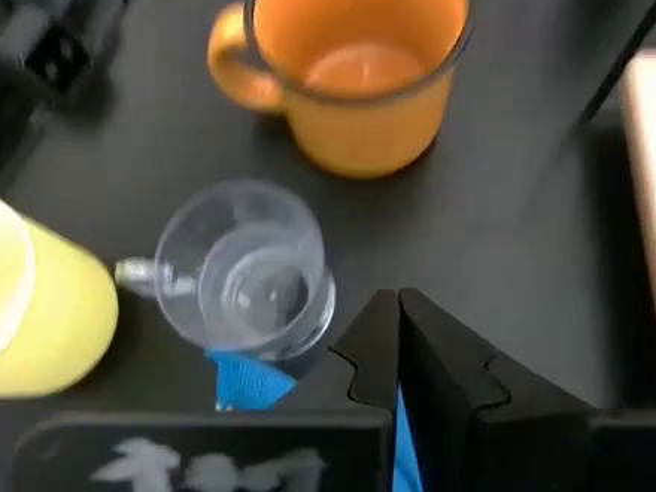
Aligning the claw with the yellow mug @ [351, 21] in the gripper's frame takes 0.9 cm left and 6.8 cm up.
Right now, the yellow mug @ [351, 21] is 22.5 cm from the gripper tips.
